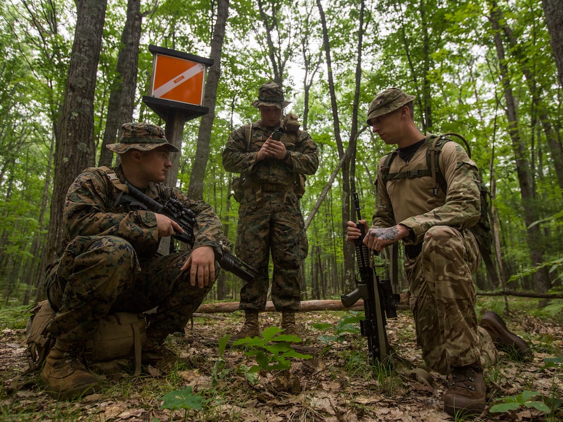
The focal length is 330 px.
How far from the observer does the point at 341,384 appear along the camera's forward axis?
2308 millimetres

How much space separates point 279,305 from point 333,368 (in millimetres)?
1224

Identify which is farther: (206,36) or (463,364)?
(206,36)

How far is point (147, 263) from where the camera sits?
285cm

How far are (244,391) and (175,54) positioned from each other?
350cm

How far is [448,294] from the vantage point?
214cm

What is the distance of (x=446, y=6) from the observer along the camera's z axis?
29.0 feet

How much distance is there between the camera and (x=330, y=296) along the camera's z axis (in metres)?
12.6

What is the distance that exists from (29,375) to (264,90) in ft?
11.2

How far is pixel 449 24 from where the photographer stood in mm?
8573

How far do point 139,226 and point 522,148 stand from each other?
1254 cm

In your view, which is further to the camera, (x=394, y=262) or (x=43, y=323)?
(x=394, y=262)

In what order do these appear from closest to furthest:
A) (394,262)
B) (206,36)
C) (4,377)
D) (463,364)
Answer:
(463,364)
(4,377)
(394,262)
(206,36)

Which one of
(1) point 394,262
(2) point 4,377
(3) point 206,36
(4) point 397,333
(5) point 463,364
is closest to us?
(5) point 463,364

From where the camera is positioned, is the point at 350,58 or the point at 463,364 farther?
the point at 350,58

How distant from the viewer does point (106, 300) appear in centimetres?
230

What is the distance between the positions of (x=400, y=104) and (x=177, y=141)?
8.21ft

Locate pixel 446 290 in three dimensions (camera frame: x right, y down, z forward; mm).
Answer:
(1080, 519, 2144)

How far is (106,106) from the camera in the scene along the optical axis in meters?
14.6

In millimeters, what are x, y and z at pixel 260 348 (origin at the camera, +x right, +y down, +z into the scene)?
(-183, 1217, 2962)

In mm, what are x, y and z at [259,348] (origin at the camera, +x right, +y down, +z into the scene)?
(-189, 1225, 2982)

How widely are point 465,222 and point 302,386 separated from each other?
63.3 inches

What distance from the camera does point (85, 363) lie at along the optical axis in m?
2.36
